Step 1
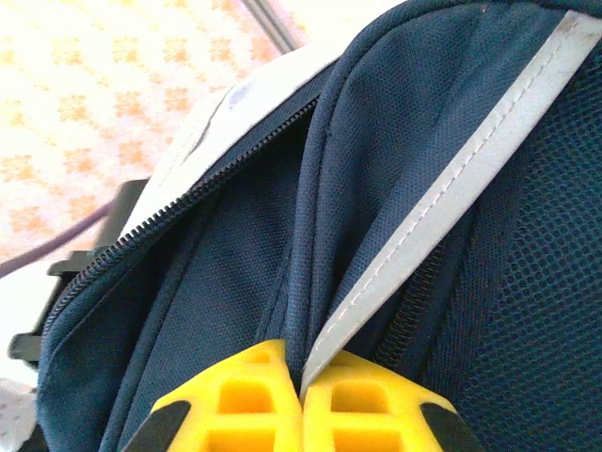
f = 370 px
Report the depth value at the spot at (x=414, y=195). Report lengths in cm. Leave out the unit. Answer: 7.9
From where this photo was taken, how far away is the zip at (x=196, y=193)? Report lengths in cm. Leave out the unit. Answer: 10.1
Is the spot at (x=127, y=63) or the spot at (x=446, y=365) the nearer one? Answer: spot at (x=446, y=365)
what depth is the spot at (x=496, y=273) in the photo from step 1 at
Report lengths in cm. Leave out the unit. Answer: 9.9
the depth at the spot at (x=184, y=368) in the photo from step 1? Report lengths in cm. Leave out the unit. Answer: 10.7
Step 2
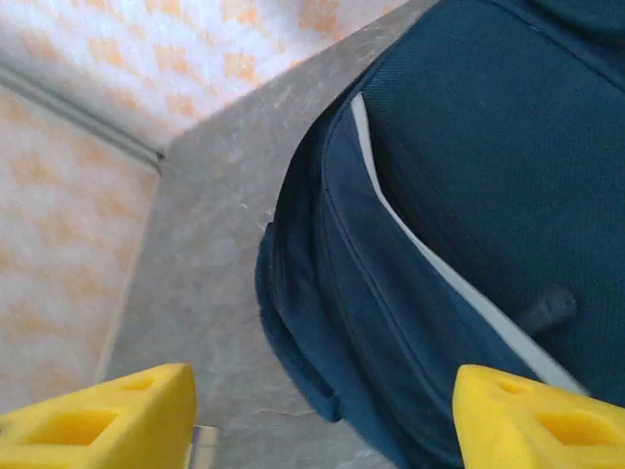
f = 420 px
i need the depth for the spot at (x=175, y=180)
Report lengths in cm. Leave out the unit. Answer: 65.6
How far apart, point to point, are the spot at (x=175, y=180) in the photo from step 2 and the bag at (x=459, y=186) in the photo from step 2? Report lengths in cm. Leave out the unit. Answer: 52.3
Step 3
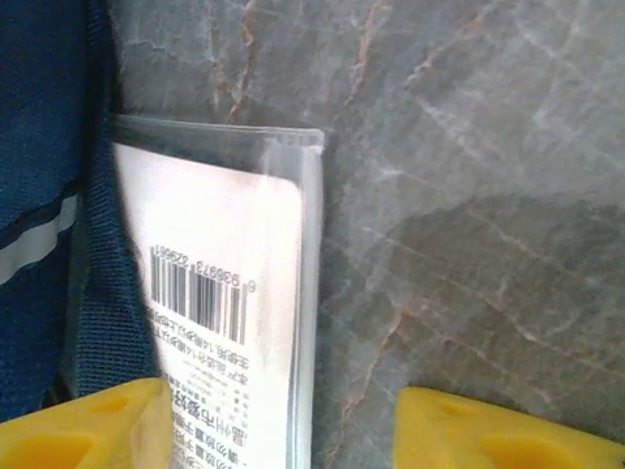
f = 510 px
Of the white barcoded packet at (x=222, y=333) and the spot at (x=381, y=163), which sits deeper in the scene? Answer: white barcoded packet at (x=222, y=333)
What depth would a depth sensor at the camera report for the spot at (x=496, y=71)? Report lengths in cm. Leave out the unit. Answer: 6.5
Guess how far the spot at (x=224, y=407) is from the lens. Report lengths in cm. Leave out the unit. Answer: 10.9
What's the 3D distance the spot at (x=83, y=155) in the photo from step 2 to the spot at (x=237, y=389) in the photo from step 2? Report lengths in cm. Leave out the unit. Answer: 51.5
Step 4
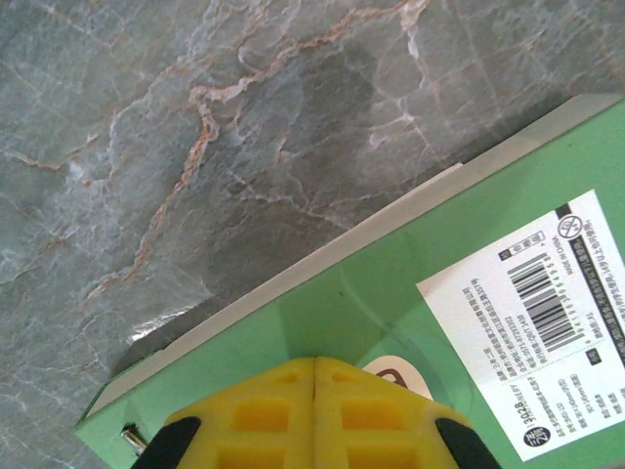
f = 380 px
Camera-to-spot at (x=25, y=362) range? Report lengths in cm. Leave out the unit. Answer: 10.3
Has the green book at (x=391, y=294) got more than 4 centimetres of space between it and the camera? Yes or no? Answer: yes
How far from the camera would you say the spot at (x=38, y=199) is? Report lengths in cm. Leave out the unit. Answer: 8.9
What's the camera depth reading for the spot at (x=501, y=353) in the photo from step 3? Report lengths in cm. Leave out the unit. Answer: 7.4
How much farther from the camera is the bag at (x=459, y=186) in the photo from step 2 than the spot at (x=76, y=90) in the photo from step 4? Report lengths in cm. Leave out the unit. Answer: 14.2
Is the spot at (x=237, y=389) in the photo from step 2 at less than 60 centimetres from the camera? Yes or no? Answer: yes
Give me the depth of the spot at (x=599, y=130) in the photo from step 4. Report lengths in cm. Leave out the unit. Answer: 7.0
